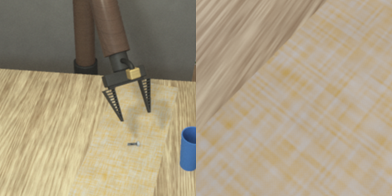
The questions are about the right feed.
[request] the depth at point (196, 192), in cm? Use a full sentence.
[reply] Looking through the camera, point (196, 192) is about 22.5 centimeters away.
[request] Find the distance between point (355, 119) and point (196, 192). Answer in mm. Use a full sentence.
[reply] distance from point (355, 119) to point (196, 192) is roughly 111 millimeters
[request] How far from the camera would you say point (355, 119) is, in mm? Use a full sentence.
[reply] The z-distance from the camera to point (355, 119) is 244 millimeters.
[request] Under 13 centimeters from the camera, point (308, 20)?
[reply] no
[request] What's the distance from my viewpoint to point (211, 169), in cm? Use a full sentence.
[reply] The range from the camera to point (211, 169) is 23.1 centimeters.
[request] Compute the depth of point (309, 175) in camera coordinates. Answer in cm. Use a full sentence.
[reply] From the lens, point (309, 175) is about 22.9 centimeters away.
